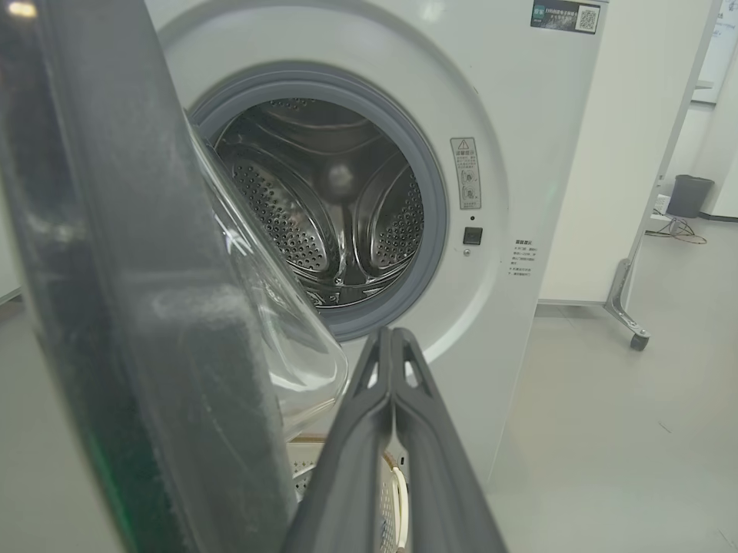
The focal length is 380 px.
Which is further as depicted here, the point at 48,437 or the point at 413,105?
the point at 48,437

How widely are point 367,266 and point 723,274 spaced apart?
196.3cm

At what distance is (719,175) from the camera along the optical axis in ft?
8.444

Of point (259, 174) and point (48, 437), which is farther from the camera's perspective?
point (48, 437)

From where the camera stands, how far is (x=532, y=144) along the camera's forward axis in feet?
1.308

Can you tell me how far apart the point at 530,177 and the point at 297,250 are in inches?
12.16

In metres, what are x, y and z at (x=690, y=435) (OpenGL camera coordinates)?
(0.688, -0.341, -0.781)

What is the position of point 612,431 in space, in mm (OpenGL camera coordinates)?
(514, -328, -789)

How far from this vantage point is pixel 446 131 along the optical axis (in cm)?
40.7

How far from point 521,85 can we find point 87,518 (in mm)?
838

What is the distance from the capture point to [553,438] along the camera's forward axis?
0.767 metres

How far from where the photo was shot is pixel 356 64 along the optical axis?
381mm

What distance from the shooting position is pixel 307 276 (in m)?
0.549

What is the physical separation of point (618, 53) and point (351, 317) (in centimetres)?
94.7

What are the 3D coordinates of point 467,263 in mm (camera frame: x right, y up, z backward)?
(124, 15, -477)

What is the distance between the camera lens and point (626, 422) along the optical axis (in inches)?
31.94

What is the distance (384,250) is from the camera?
0.507 metres

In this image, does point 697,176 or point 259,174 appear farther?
point 697,176

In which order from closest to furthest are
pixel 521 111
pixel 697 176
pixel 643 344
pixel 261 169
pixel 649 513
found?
1. pixel 521 111
2. pixel 261 169
3. pixel 649 513
4. pixel 643 344
5. pixel 697 176

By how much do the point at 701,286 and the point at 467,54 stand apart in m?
1.748

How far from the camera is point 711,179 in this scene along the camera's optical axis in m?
2.638

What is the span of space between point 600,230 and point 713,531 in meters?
0.753

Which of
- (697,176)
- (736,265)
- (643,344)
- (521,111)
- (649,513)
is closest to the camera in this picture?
(521,111)
